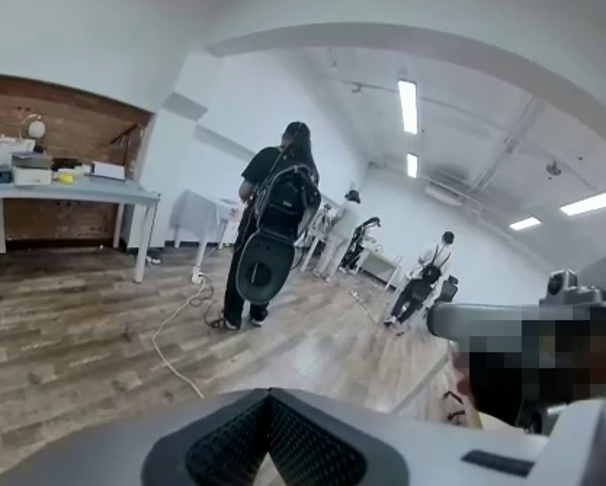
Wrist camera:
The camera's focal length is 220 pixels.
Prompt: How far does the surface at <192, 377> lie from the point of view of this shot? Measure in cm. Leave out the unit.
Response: 96.3

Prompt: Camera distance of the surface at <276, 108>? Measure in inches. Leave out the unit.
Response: 109.8

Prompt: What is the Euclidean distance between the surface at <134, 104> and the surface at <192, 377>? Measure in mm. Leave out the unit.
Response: 2142

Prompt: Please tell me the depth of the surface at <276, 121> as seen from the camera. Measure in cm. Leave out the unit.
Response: 289.8

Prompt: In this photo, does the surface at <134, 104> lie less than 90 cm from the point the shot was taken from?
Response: No.

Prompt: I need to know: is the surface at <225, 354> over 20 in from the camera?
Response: Yes.

